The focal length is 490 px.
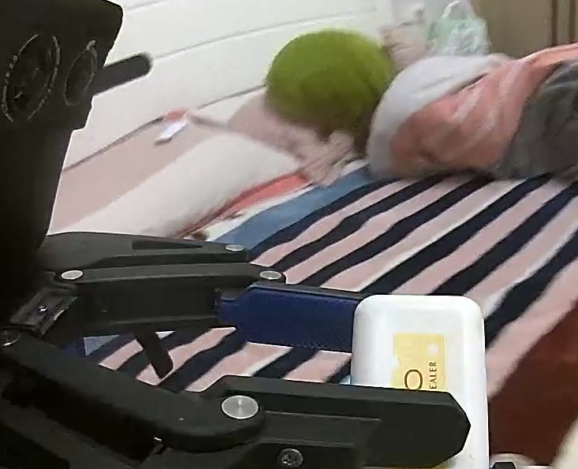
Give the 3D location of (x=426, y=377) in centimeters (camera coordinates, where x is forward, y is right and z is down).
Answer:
(10.3, 3.1, 3.2)

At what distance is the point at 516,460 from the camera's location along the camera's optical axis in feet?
0.920

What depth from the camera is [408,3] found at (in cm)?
174.3

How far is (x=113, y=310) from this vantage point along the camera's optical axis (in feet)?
0.416

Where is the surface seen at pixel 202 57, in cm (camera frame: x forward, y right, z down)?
(113.9, -23.0, -44.0)

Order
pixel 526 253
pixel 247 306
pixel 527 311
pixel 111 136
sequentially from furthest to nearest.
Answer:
pixel 111 136 → pixel 526 253 → pixel 527 311 → pixel 247 306

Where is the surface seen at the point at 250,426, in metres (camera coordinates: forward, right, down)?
(0.075, -0.007, 0.031)

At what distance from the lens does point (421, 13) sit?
1801 millimetres

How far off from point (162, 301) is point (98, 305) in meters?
0.019

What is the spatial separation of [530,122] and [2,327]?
75.5 cm

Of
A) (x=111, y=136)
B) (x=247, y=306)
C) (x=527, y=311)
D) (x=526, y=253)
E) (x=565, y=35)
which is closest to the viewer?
(x=247, y=306)

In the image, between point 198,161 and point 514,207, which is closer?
point 514,207

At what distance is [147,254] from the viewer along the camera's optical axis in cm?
14.0

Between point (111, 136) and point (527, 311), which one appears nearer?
point (527, 311)

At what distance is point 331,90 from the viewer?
84.6 centimetres

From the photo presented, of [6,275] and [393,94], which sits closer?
[6,275]

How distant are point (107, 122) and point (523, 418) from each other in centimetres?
99.1

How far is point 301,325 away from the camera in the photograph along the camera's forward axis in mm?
133

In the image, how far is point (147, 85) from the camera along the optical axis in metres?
1.059

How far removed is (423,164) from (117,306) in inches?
27.80

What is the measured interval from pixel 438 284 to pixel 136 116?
2.684ft

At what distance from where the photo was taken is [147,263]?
0.140 metres
